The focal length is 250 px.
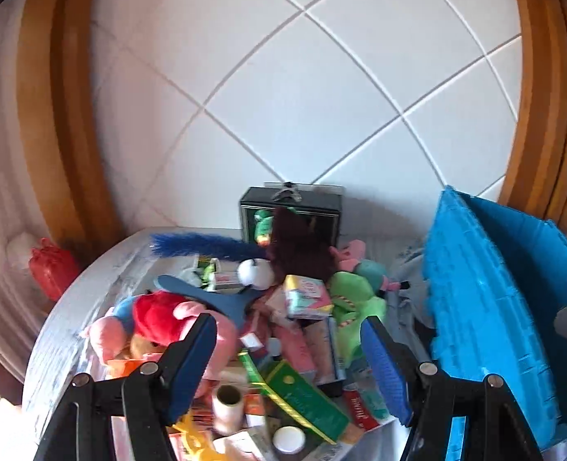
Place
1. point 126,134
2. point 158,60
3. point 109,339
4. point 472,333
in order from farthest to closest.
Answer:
point 126,134, point 158,60, point 109,339, point 472,333

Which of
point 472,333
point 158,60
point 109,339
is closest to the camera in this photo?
point 472,333

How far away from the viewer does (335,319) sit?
419 mm

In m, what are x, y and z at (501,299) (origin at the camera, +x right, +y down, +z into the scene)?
(0.273, 0.080, 0.221)

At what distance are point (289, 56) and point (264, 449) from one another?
0.809m

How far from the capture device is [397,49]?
1.633ft

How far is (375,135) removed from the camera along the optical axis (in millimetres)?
639

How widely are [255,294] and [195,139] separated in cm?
50.5

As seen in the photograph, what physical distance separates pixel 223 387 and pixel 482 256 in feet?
1.376

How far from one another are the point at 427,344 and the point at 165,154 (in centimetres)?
88.1

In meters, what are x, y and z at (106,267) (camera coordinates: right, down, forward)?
(-0.563, 0.106, 0.659)

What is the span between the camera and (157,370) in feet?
0.223

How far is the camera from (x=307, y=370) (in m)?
0.337

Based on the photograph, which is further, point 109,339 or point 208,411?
point 109,339

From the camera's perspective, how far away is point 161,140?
693 millimetres

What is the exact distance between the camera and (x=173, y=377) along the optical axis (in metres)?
0.067

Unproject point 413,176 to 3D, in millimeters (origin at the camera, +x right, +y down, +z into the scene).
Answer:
(389, -170, 683)

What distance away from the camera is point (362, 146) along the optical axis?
2.164ft

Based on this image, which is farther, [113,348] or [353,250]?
[353,250]

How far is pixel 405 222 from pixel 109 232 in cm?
104.1

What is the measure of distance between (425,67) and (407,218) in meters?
0.482

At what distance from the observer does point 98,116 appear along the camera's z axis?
0.641m

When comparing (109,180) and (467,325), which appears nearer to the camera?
(467,325)
